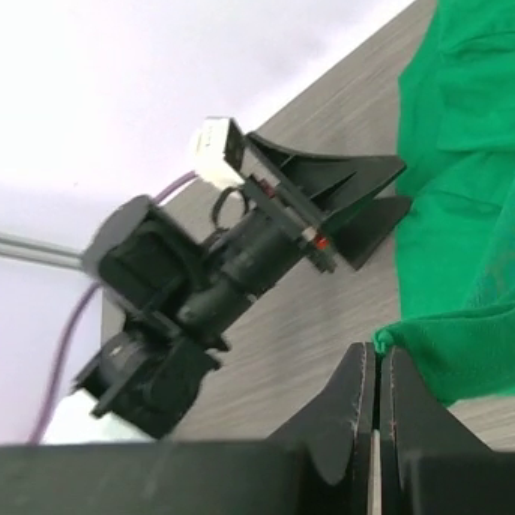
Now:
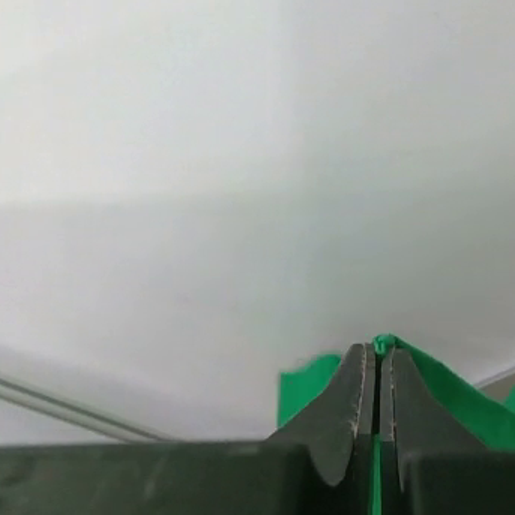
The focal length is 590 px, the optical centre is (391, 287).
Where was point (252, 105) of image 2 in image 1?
out of view
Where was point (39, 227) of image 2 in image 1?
out of view
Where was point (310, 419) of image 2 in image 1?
on the gripper
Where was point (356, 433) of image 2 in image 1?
on the gripper
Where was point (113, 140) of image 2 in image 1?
out of view
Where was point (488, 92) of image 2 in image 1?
out of view
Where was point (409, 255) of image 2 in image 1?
out of view
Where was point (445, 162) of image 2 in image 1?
out of view
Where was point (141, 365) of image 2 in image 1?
out of view
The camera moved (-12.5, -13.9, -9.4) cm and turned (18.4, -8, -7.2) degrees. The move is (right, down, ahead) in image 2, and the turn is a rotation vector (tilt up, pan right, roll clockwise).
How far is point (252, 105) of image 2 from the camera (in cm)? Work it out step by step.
Match in image 1: out of view, so can't triangulate
Depth ≈ 49.8 cm
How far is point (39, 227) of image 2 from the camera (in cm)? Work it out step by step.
Match in image 1: out of view, so can't triangulate
Depth ≈ 62.8 cm
